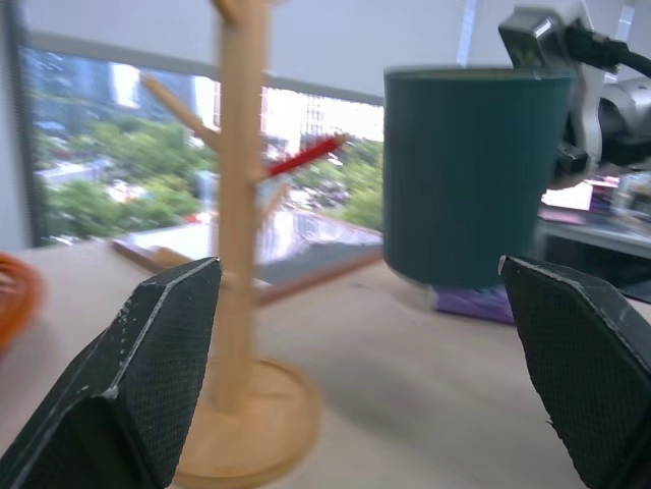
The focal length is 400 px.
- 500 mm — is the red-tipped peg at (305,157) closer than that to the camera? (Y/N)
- Y.
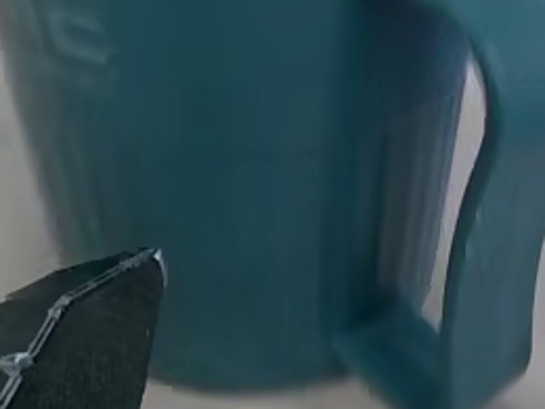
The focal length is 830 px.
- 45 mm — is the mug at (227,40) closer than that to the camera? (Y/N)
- N.
